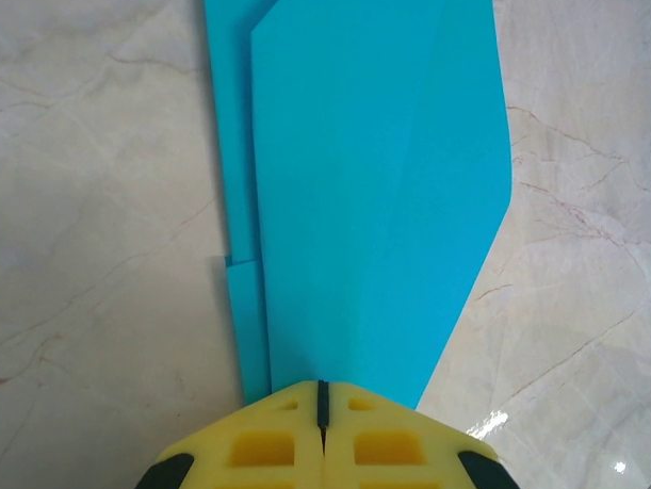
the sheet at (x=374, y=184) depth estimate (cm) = 9.9
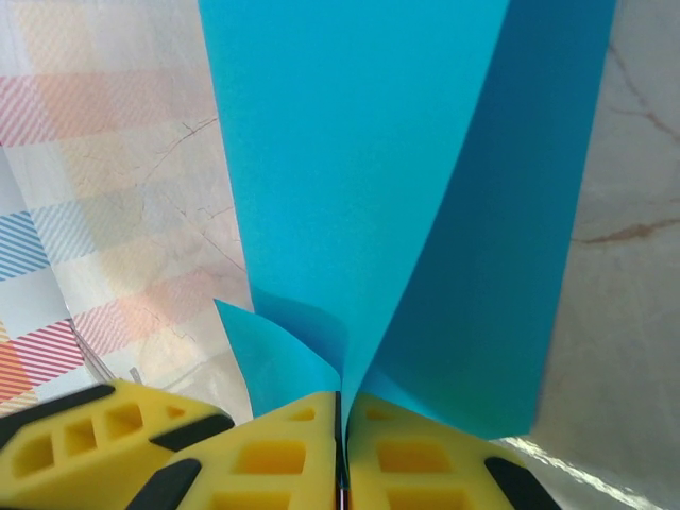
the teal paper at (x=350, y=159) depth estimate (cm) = 8.9
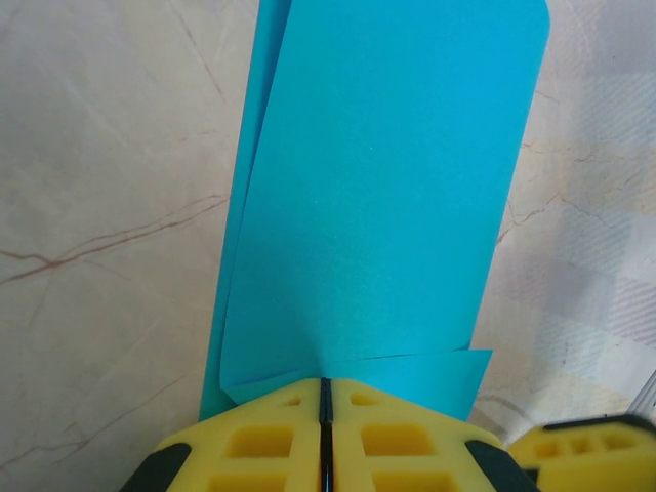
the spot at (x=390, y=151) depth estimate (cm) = 9.1
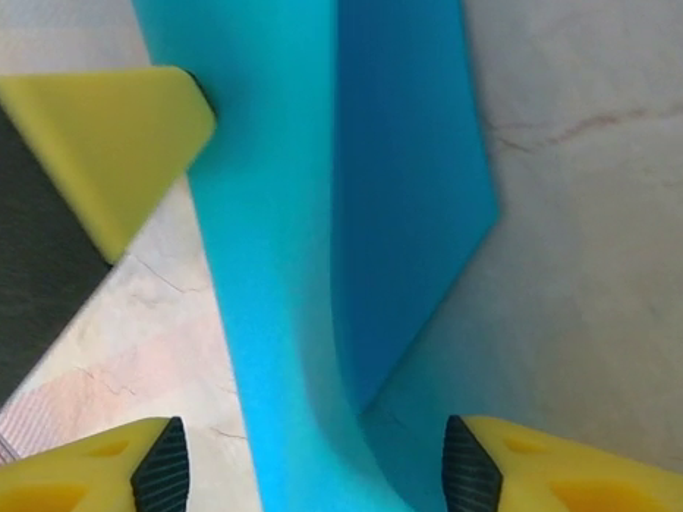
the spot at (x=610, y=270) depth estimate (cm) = 8.2
